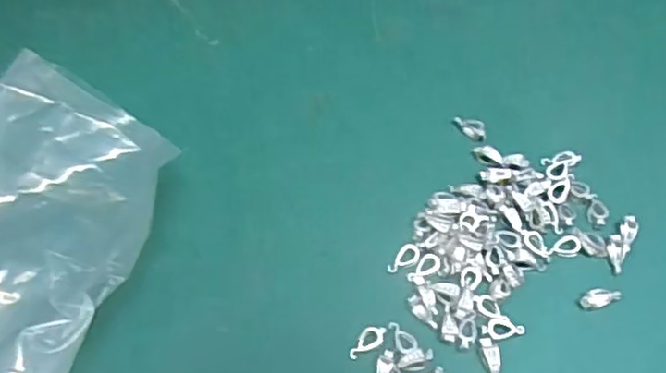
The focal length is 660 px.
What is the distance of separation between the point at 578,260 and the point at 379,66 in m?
0.138

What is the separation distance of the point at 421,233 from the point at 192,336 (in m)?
0.108

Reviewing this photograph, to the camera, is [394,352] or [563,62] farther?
[563,62]

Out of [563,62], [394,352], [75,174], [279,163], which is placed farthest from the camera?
[563,62]

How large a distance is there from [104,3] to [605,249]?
289mm

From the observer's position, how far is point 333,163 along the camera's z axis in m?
0.315

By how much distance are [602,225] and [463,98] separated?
91 millimetres

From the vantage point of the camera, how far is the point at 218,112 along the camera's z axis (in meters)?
0.331

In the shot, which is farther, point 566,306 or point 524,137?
point 524,137

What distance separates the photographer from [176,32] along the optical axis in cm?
35.8

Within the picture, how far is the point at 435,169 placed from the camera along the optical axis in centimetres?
31.4

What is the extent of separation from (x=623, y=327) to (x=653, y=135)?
0.103 m

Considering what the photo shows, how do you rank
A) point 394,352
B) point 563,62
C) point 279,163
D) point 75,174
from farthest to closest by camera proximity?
1. point 563,62
2. point 279,163
3. point 394,352
4. point 75,174

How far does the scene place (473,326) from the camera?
0.891ft

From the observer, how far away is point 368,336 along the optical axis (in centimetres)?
27.1

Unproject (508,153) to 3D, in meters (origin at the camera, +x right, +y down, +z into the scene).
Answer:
(0.084, -0.016, 0.315)

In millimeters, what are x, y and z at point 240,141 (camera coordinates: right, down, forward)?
(-45, -22, 321)

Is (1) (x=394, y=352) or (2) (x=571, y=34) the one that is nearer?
(1) (x=394, y=352)

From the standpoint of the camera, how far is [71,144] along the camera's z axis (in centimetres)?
21.1

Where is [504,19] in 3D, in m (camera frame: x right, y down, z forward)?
(0.094, -0.092, 0.362)

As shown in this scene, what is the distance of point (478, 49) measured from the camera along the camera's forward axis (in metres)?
0.352

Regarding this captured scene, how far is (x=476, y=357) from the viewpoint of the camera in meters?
0.267

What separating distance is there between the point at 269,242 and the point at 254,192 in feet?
0.088
